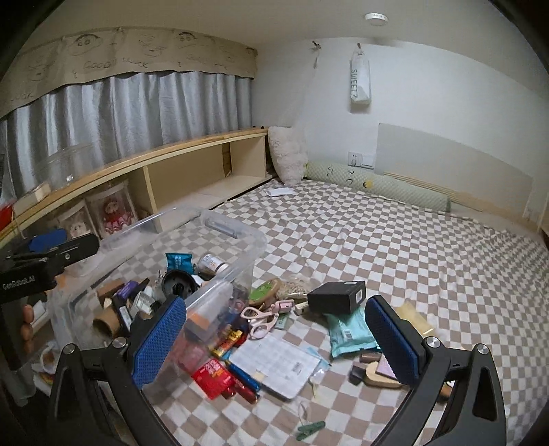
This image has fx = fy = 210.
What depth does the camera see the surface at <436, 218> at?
approximately 842 mm
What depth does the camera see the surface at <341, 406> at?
approximately 267 mm
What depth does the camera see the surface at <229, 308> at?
approximately 372 mm
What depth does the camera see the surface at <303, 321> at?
approximately 448 mm
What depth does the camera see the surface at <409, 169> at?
approximately 1036 mm
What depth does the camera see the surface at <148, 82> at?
approximately 651 mm
